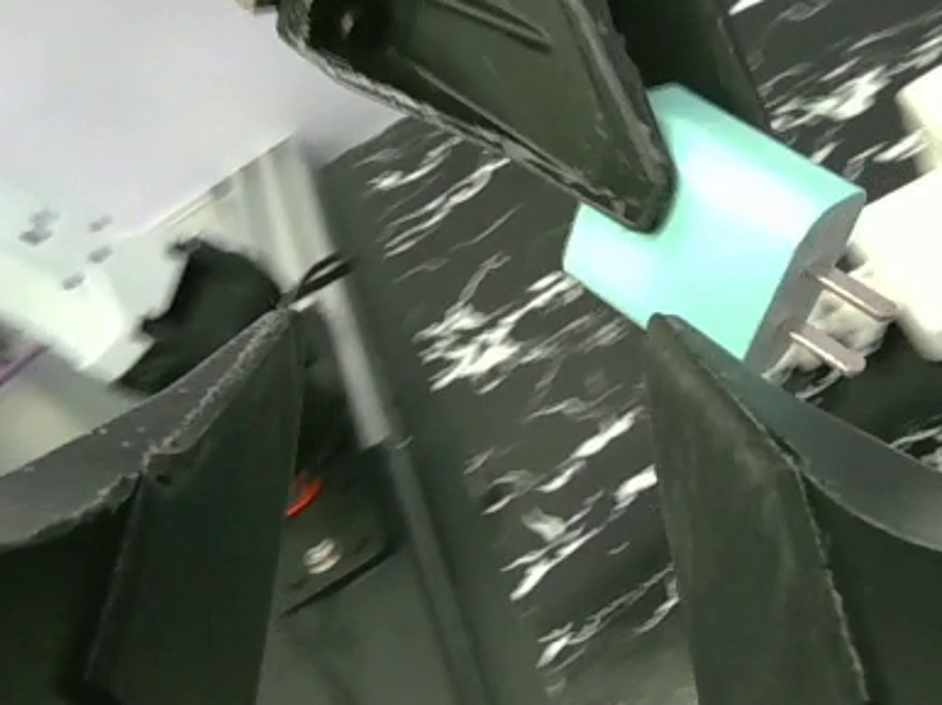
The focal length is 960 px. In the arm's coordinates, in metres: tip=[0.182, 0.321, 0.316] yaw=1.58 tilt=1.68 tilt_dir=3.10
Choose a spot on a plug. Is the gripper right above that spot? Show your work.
Plug: pixel (713, 240)
Going straight down, the gripper lands: below the image
Error right in the image ≈ 0.037 m
Error up in the image ≈ 0.023 m
Image right, in the arm's axes = (cos(yaw), sin(yaw)) = (cos(1.58), sin(1.58)) = (-0.009, 1.000)
Image up, in the arm's axes = (-sin(yaw), cos(yaw)) = (-1.000, -0.009)
Move = error right * image right + error up * image up = 0.037 * (-0.009, 1.000) + 0.023 * (-1.000, -0.009) = (-0.023, 0.037) m
Goal = tip + move = (0.182, 0.321) + (-0.023, 0.037) = (0.159, 0.358) m
Length of the move = sqrt((-0.023)^2 + 0.037^2) = 0.044 m
Lined up (within 0.02 m)? 0.044 >= 0.02, so no
